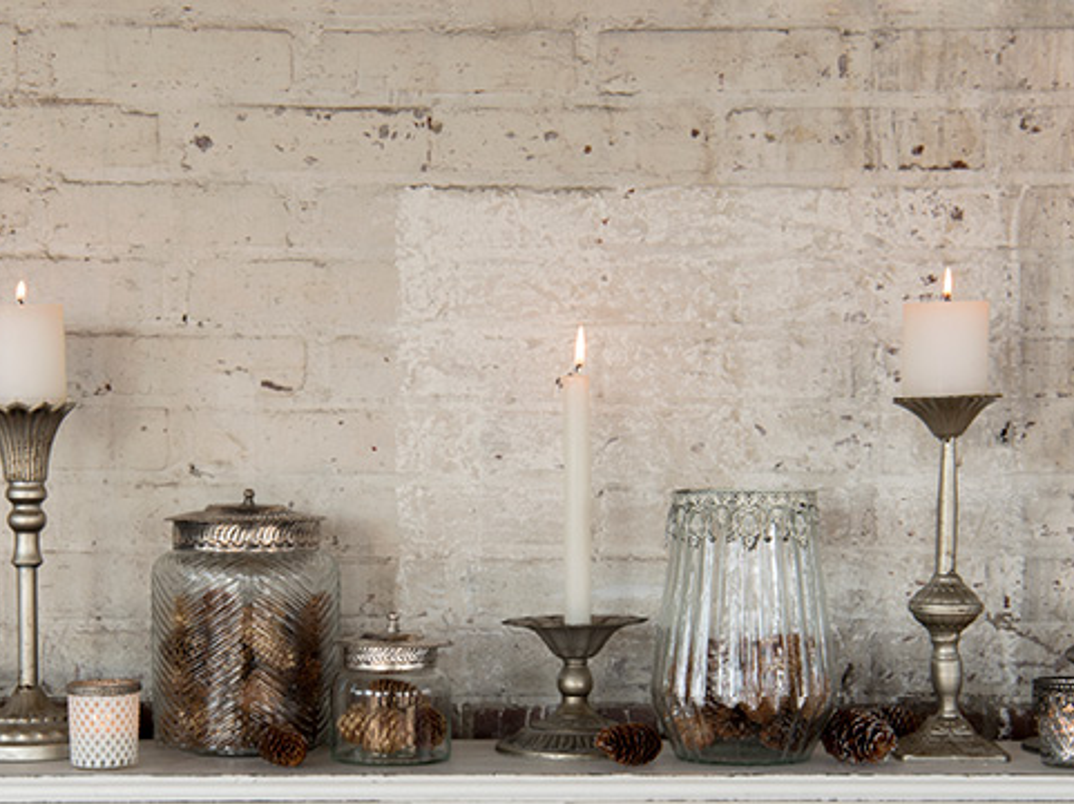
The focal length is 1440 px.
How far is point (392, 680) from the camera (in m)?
1.172
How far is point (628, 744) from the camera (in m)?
1.162
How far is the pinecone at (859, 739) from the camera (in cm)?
117.7
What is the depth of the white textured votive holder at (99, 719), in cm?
116.7
